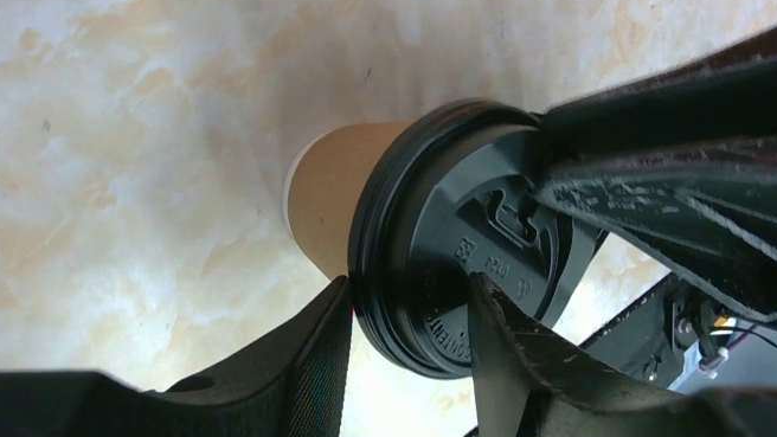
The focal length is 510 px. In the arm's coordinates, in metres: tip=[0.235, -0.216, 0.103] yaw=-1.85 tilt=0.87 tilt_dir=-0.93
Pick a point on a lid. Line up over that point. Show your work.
Lid: pixel (451, 222)
Where the gripper would land: (409, 285)
Error right in the image ≈ 0.004 m
Error up in the image ≈ 0.021 m
Image right, in the arm's axes = (cos(yaw), sin(yaw)) = (cos(-1.85), sin(-1.85)) = (-0.276, -0.961)
Image up, in the arm's axes = (-sin(yaw), cos(yaw)) = (0.961, -0.276)
Move = error right * image right + error up * image up = 0.004 * (-0.276, -0.961) + 0.021 * (0.961, -0.276) = (0.019, -0.010) m
Target = tip + move = (0.235, -0.216) + (0.019, -0.010) = (0.254, -0.226) m
Distance to move = sqrt(0.019^2 + (-0.010)^2) = 0.021 m
Already lined up (within 0.02 m)? 0.021 >= 0.02, so no
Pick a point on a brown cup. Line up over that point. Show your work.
Brown cup: pixel (333, 165)
Where the gripper would land: (409, 285)
Error right in the image ≈ 0.004 m
Error up in the image ≈ 0.030 m
Image right, in the arm's axes = (cos(yaw), sin(yaw)) = (cos(-1.85), sin(-1.85)) = (-0.276, -0.961)
Image up, in the arm's axes = (-sin(yaw), cos(yaw)) = (0.961, -0.276)
Move = error right * image right + error up * image up = 0.004 * (-0.276, -0.961) + 0.030 * (0.961, -0.276) = (0.028, -0.012) m
Target = tip + move = (0.235, -0.216) + (0.028, -0.012) = (0.263, -0.228) m
Distance to move = sqrt(0.028^2 + (-0.012)^2) = 0.030 m
Already lined up (within 0.02 m)? 0.030 >= 0.02, so no
